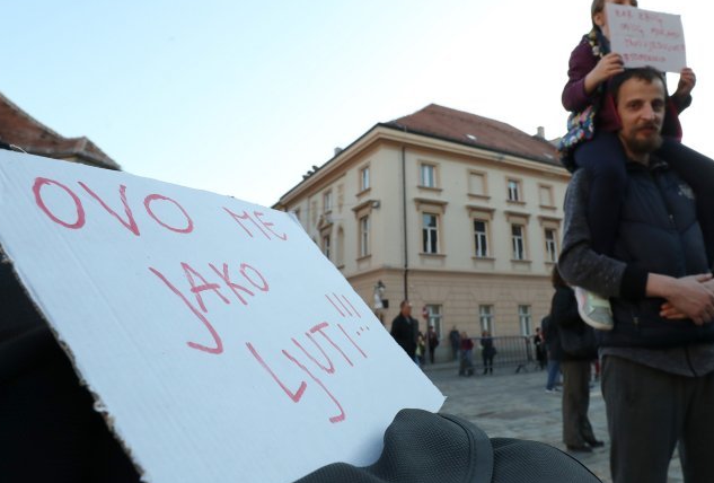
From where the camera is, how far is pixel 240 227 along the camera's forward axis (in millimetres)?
814

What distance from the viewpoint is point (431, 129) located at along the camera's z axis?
70.5ft

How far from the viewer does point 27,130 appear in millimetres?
12366

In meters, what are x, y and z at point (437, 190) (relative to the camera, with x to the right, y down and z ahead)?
(3.30, -2.10, 19.34)

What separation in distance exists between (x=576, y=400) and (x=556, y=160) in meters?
21.9

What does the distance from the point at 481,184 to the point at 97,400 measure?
21.2 metres

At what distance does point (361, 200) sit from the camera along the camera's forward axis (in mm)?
19600

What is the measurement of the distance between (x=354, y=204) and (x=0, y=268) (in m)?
19.4

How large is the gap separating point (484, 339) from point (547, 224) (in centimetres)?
1002

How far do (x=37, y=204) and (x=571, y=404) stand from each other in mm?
4137

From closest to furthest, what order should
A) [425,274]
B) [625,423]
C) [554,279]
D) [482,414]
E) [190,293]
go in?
[190,293], [625,423], [554,279], [482,414], [425,274]

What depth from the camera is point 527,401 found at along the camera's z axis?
22.2ft

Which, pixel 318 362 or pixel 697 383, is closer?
pixel 318 362

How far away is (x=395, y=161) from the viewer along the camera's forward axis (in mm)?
18889

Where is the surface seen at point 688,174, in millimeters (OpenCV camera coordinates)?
(1137, -229, 1606)

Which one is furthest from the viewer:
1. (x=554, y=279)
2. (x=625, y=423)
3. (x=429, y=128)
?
(x=429, y=128)

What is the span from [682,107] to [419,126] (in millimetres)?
20028

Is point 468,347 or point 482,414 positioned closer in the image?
point 482,414

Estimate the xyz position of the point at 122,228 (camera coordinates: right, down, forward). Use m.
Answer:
(-0.30, -0.02, 0.59)

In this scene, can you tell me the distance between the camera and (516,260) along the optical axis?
20.1 meters

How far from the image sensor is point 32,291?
437mm

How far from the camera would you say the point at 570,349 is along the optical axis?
391cm

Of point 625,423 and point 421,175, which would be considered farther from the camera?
point 421,175
